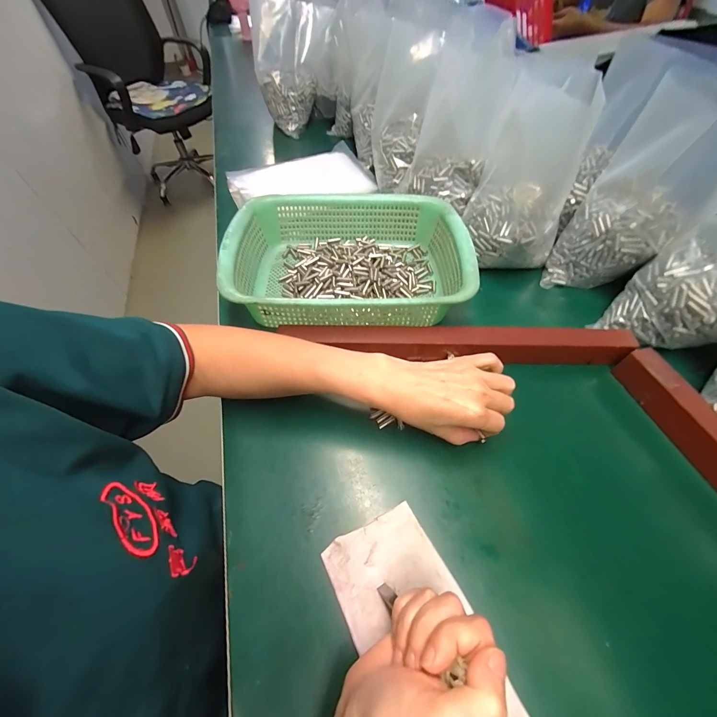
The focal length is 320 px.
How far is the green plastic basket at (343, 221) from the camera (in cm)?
42.9
